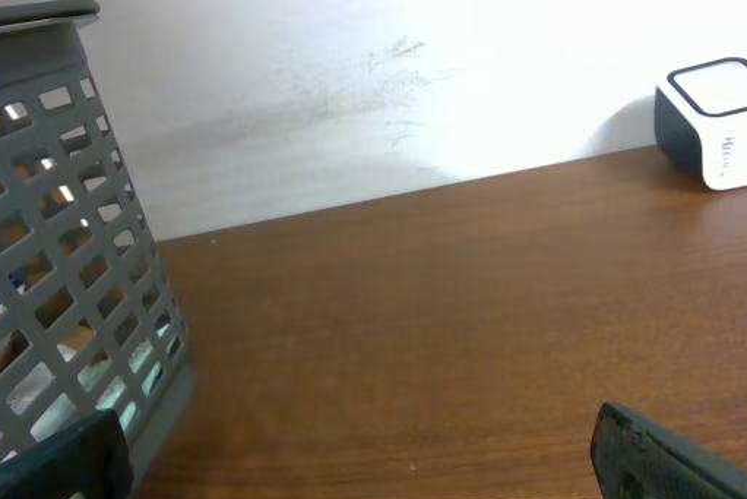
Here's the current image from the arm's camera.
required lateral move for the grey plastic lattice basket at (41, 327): left
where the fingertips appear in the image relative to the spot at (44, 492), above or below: above
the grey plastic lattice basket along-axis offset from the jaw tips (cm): 13.8
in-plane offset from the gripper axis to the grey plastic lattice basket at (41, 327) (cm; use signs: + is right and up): (-17.0, -6.7)
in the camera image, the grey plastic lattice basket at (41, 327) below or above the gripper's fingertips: above
